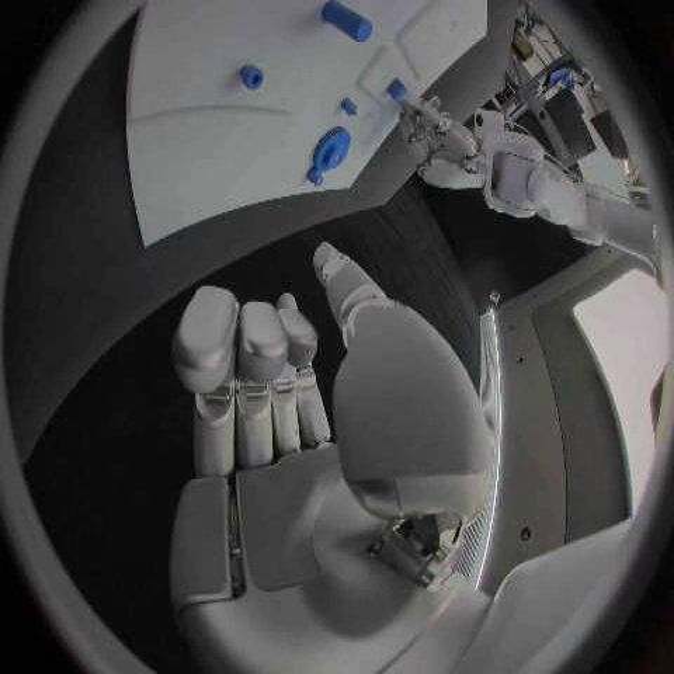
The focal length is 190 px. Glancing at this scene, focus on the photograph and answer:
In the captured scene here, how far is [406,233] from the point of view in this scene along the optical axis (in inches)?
59.74

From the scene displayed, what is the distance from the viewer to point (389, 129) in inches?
10.15

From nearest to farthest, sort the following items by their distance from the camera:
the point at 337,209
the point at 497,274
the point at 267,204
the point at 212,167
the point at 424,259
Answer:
1. the point at 212,167
2. the point at 267,204
3. the point at 337,209
4. the point at 424,259
5. the point at 497,274

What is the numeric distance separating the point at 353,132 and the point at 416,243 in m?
1.633

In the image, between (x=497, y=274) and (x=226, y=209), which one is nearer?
(x=226, y=209)

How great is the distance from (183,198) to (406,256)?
151.9cm

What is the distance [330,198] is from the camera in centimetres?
37.8

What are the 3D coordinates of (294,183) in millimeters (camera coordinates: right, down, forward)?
(-54, -180, 240)

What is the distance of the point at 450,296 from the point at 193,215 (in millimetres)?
2132

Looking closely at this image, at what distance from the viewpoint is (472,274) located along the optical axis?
7.633 ft

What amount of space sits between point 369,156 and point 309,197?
0.143m

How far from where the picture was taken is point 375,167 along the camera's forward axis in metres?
0.383

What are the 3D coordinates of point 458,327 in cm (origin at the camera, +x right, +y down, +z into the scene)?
(130.8, -7.1, 168.4)

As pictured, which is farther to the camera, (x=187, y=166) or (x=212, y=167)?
(x=212, y=167)

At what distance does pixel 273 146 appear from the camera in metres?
0.160

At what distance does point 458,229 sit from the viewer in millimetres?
2196

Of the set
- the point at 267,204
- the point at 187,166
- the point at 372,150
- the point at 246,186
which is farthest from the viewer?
the point at 372,150

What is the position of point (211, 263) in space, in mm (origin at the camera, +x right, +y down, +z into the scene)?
(-187, -91, 252)

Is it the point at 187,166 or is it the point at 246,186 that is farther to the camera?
the point at 246,186

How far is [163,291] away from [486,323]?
3204mm

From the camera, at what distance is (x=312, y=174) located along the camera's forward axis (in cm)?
23.5

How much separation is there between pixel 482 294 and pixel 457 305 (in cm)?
109.1

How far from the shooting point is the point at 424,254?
1.630 m
